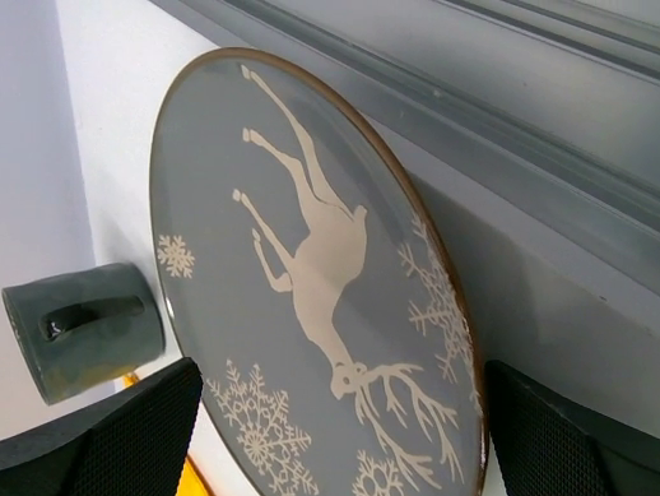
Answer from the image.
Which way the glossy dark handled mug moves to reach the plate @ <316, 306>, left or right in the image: right.
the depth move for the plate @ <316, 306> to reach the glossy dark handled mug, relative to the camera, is farther
